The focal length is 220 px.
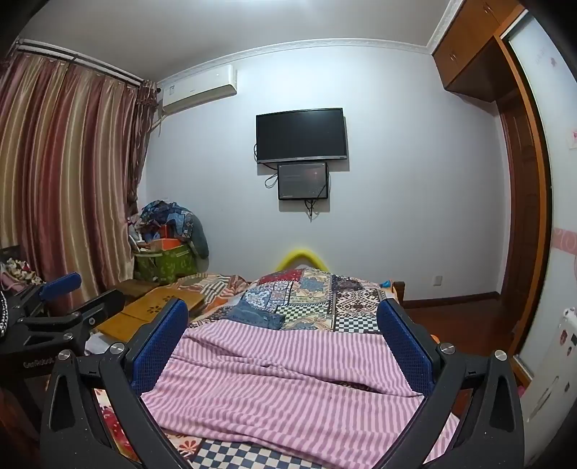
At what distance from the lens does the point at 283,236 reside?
6.233 ft

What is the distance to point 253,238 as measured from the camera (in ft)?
6.433

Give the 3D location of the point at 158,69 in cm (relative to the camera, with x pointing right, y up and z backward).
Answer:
(-138.0, 192.3, -166.1)

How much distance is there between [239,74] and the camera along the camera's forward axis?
175.5cm

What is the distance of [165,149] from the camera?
6.743 ft

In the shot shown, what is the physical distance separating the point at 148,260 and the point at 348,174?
73.55 inches

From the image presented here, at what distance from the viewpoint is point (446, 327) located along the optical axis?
1284mm

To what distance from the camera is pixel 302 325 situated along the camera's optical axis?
2.167ft

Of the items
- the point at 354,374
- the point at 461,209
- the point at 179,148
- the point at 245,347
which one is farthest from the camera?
the point at 179,148

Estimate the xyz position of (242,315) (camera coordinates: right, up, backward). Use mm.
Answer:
(-125, -255, -707)

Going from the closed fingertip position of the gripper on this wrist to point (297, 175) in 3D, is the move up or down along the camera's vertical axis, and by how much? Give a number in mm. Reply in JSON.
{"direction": "up", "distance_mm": 548}

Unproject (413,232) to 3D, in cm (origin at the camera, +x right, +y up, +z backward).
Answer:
(113.8, 6.2, -164.9)

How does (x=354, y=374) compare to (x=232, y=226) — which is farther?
(x=232, y=226)

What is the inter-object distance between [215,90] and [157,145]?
2.988 feet

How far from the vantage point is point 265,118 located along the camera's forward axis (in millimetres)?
1701

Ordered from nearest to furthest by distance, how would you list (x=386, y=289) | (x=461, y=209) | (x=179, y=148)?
1. (x=386, y=289)
2. (x=461, y=209)
3. (x=179, y=148)

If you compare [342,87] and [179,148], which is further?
[179,148]

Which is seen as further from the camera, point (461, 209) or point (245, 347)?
point (461, 209)

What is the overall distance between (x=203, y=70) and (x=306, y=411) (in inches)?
110.70

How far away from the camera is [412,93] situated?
1.423 m

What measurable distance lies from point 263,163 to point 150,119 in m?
1.574

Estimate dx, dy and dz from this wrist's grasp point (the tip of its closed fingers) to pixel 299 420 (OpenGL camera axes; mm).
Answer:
(30, -260, -145)

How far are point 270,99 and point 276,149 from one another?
1.760ft

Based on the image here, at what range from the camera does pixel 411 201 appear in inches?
63.46

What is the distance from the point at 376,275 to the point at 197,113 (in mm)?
2348

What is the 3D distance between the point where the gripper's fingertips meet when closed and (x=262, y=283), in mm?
961

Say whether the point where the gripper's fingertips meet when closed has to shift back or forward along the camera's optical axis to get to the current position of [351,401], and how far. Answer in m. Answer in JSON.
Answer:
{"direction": "forward", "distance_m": 0.204}
